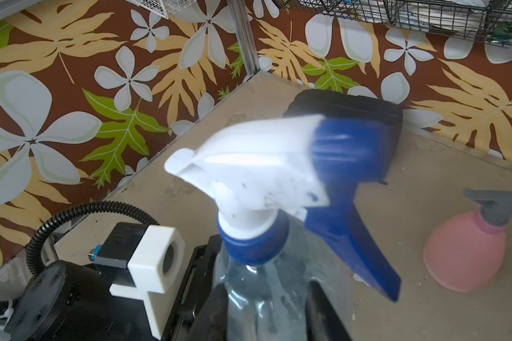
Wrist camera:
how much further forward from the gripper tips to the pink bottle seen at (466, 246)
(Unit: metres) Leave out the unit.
0.18
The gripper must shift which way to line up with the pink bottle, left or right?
right
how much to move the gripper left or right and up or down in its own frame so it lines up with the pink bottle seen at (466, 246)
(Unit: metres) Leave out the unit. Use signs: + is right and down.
0.26, 0.16
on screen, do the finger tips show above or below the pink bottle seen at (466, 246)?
below
